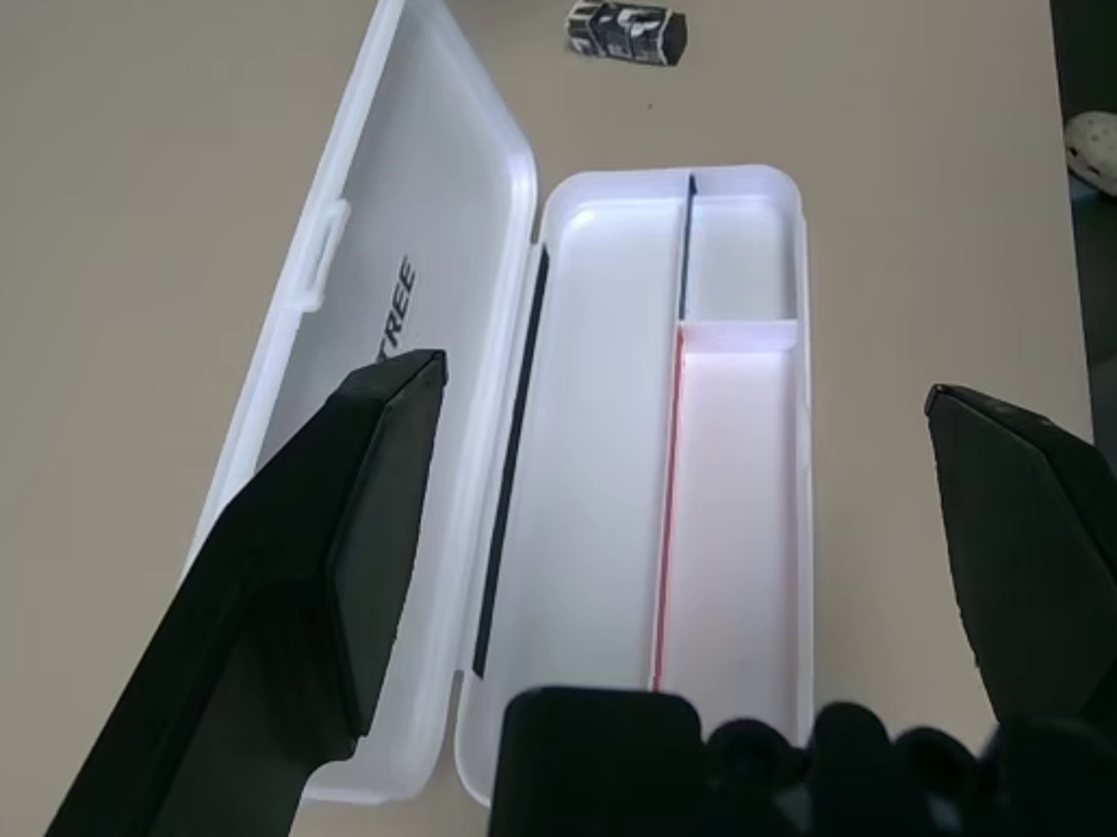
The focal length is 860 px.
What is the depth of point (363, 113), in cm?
21.0
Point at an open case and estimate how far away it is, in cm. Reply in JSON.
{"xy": [738, 497], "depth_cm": 23.7}
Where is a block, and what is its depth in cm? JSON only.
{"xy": [630, 33], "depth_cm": 32.9}
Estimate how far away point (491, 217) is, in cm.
26.7
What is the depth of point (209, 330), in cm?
30.4
